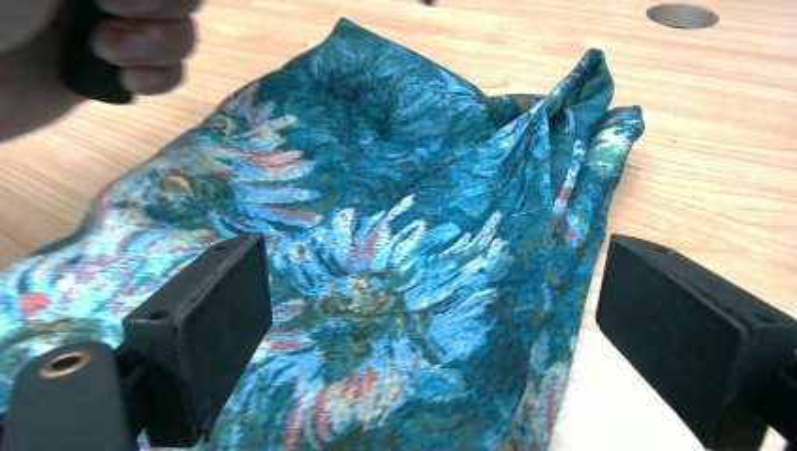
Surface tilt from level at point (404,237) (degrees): 7
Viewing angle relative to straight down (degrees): 42
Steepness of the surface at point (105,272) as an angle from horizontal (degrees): 20
